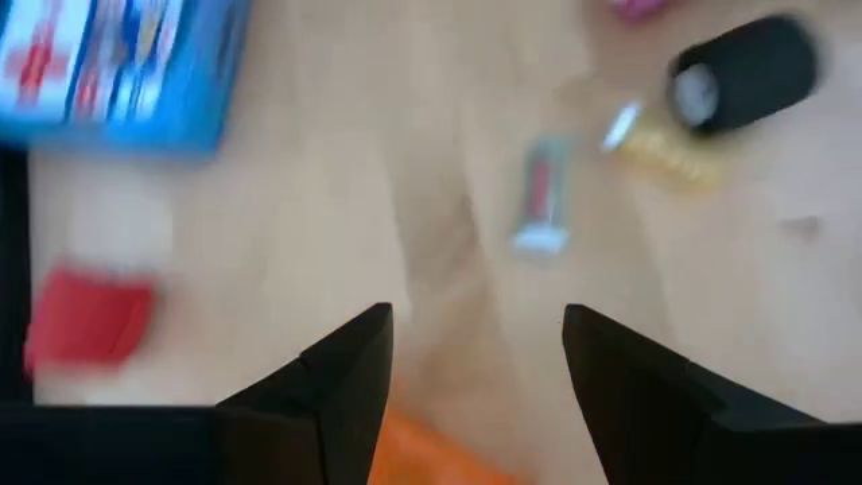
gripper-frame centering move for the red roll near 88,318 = 20.4 centimeters left / 6.4 centimeters down.
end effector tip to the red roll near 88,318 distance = 24.4 centimeters.
